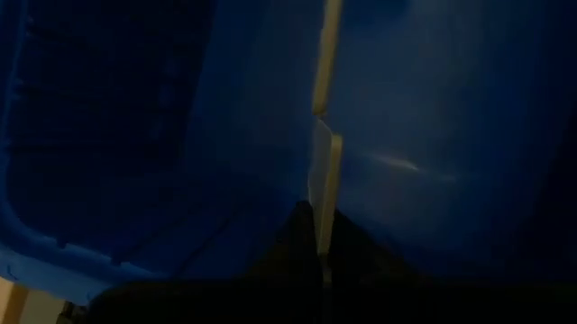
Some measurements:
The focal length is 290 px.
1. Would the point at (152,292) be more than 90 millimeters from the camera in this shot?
no
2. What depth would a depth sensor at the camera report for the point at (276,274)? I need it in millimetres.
58 millimeters
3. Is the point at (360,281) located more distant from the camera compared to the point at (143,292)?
yes
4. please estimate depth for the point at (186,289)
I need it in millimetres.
35 millimeters
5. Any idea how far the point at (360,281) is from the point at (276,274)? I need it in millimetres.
17 millimeters
